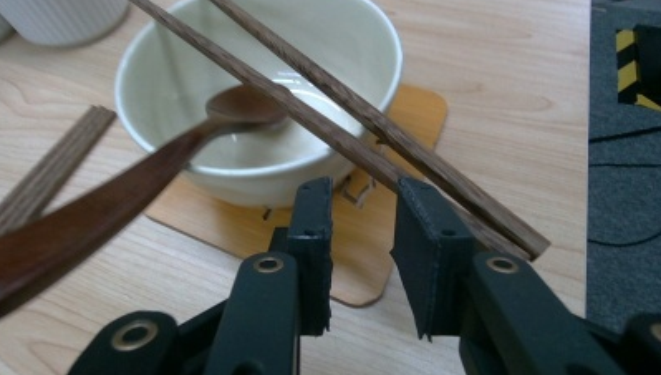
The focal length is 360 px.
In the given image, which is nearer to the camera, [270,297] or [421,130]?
[270,297]

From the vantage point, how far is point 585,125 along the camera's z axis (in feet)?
0.684

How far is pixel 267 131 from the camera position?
21.8 centimetres

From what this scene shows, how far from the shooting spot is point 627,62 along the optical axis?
103.7 centimetres

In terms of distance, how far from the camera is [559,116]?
213 mm

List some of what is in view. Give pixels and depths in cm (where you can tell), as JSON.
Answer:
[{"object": "wooden coaster", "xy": [413, 120], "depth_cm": 21.3}, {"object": "brown spoon", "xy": [106, 209], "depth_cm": 8.9}, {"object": "white bowl", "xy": [380, 85]}]

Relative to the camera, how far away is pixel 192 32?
0.522 feet

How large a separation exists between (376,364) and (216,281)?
0.083 metres

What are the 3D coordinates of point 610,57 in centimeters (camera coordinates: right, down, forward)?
(84.2, -39.1, 106.6)

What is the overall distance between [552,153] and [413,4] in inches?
6.20

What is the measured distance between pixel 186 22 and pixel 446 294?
6.89 inches

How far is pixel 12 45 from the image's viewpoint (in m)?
0.279

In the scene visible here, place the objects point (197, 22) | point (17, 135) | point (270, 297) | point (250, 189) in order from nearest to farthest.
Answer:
point (270, 297) → point (250, 189) → point (197, 22) → point (17, 135)

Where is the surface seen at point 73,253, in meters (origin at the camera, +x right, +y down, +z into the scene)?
(-0.054, 0.014, 0.076)

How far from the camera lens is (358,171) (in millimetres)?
198

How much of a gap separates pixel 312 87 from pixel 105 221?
0.485 ft

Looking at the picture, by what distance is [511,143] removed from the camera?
0.673 ft

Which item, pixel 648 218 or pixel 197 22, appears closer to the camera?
pixel 197 22
